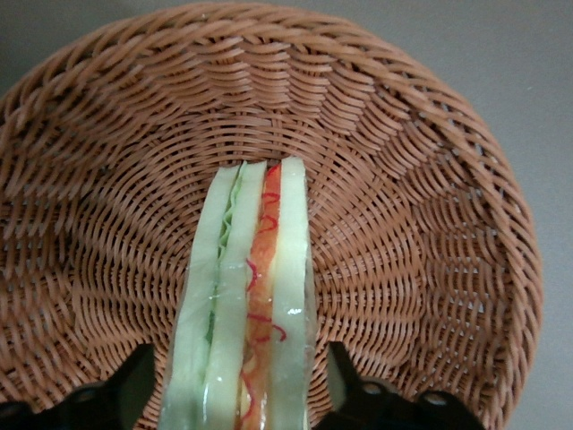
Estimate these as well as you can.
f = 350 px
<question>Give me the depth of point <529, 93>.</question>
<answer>20.5 cm</answer>
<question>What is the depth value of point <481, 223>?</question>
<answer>16.6 cm</answer>
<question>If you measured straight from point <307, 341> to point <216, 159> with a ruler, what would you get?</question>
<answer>10.9 cm</answer>
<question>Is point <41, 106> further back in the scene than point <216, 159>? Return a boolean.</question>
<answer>false</answer>
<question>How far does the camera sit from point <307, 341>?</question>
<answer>12.8 cm</answer>
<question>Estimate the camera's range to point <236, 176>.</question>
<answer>17.5 cm</answer>
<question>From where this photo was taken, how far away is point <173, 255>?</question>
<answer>20.6 cm</answer>
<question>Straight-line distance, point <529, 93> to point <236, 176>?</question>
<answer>18.0 cm</answer>
